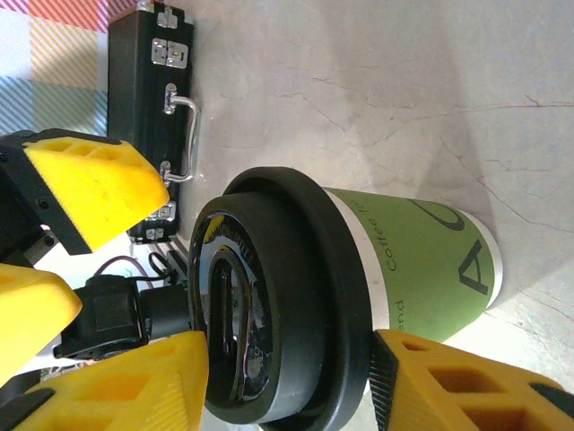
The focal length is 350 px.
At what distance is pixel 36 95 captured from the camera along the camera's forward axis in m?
0.532

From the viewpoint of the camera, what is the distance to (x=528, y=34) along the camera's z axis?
0.505 ft

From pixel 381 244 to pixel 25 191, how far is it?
0.162 m

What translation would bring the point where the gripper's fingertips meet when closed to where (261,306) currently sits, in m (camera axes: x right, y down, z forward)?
(-0.007, -0.011, 0.001)

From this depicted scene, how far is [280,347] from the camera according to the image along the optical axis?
8.3cm

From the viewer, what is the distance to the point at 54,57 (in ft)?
1.728

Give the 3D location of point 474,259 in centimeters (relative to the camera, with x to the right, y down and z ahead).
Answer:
(8.0, 1.8, 14.5)

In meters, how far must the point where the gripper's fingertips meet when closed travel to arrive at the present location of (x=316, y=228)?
0.033

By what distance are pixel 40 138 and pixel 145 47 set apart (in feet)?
0.945

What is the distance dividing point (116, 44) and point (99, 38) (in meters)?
0.092

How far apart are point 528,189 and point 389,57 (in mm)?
110

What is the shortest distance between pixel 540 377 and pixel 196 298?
103mm

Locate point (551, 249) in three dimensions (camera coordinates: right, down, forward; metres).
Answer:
(0.116, 0.014, 0.151)

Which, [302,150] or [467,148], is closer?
[467,148]

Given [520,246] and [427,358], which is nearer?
[427,358]

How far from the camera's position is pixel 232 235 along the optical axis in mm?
105

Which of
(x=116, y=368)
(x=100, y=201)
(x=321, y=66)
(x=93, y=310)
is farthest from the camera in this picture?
(x=93, y=310)

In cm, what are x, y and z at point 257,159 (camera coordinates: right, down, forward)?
(-2.3, -5.4, 33.2)

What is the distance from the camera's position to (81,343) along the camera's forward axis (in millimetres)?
353

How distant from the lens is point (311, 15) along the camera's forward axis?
0.868 feet

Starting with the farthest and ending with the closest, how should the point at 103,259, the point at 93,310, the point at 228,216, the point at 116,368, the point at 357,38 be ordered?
the point at 103,259 → the point at 93,310 → the point at 357,38 → the point at 228,216 → the point at 116,368

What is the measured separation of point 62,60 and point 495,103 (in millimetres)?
602

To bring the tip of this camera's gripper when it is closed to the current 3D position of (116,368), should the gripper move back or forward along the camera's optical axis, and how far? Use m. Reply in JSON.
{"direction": "back", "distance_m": 0.022}

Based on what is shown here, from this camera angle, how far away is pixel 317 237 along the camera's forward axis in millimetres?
93

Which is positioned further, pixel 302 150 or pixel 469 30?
pixel 302 150

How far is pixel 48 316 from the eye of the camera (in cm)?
9.6

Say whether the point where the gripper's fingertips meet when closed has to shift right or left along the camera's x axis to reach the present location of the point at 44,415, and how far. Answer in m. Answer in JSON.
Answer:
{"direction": "left", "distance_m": 0.040}
